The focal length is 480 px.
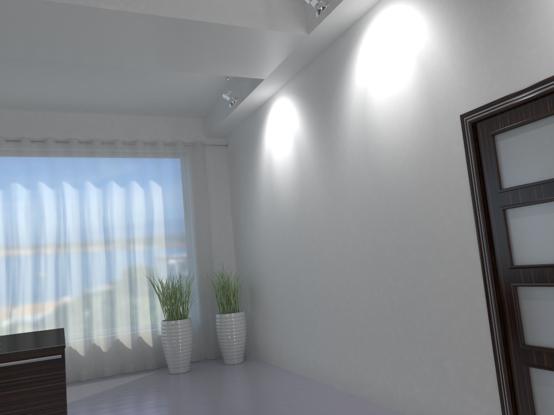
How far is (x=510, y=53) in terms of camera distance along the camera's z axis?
272cm

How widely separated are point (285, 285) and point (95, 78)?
321 cm

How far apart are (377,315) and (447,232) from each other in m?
1.08

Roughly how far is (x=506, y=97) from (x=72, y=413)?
4.54m

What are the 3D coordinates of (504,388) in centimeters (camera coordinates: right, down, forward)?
(134, 107, 282)

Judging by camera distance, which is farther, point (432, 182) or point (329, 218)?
point (329, 218)

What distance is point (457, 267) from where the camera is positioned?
313cm

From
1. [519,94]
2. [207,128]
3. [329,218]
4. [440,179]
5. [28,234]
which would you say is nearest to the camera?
[519,94]

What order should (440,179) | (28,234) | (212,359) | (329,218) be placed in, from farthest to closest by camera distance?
(212,359) > (28,234) > (329,218) > (440,179)

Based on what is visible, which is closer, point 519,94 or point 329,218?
point 519,94

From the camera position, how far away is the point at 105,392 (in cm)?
531

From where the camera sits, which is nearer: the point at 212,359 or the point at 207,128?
the point at 212,359

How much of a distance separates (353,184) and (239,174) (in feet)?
9.37

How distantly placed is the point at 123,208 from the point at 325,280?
3.18 meters

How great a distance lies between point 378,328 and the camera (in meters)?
3.94

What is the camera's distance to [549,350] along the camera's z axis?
8.45 ft

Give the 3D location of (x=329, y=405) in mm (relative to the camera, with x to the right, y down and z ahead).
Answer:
(444, 1681, 4079)

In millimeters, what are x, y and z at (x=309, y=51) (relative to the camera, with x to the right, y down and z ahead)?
(306, -1485, 4564)

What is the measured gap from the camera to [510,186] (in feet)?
9.17

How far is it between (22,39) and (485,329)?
4.04 metres

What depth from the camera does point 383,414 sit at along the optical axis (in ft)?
12.1

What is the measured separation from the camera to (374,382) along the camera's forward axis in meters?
4.02

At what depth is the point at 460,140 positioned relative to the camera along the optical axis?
3077mm
